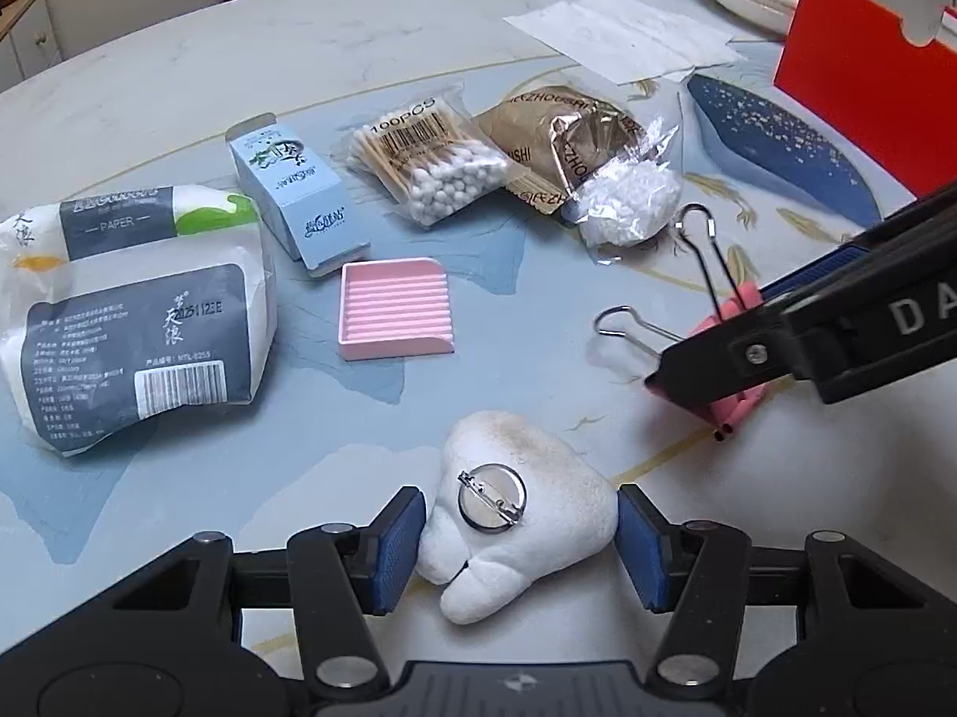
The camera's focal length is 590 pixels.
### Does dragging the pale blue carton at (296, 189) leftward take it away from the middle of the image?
yes

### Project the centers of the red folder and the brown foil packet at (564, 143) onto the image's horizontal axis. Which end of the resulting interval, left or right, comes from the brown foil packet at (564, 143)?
left

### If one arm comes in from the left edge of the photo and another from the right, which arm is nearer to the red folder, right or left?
right

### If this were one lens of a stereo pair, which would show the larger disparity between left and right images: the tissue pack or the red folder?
the tissue pack

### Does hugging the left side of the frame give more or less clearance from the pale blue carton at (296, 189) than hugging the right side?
less

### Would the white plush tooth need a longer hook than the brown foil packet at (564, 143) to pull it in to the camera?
no

